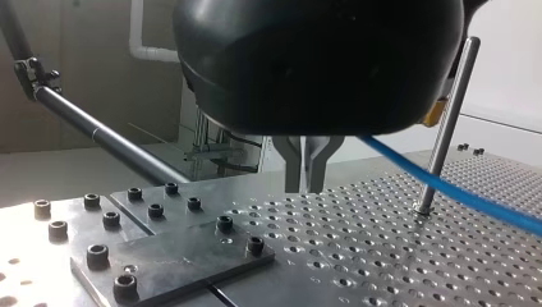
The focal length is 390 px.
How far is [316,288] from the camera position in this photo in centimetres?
21.5

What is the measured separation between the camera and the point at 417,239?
301mm

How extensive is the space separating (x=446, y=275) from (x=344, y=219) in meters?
0.085

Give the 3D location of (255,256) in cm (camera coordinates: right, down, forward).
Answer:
(-1.2, 5.3, 22.6)

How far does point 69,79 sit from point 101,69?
0.617ft

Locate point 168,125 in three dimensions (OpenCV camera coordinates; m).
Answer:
(-0.752, -0.278, 2.722)

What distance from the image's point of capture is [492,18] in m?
1.313

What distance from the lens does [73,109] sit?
59.2 cm

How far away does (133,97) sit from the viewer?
247.0 cm

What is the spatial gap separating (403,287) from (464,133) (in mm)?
1112

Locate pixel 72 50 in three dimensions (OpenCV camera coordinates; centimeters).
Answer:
(-110.8, -62.8, 212.6)

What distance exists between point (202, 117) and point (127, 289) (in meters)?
1.966

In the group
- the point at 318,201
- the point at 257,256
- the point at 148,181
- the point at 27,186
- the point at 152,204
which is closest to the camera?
the point at 257,256

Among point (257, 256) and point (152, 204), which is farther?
point (152, 204)

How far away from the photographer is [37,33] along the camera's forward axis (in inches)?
77.95

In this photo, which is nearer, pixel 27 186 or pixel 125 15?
pixel 27 186

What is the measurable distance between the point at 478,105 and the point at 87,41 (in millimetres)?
1993

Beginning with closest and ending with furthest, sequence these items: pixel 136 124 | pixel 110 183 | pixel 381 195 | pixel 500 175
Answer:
1. pixel 381 195
2. pixel 500 175
3. pixel 110 183
4. pixel 136 124

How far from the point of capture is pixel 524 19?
124.7 cm

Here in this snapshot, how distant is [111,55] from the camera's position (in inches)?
90.09

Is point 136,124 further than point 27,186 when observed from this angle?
Yes

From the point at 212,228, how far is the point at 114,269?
0.235 feet

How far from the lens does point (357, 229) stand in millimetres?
298
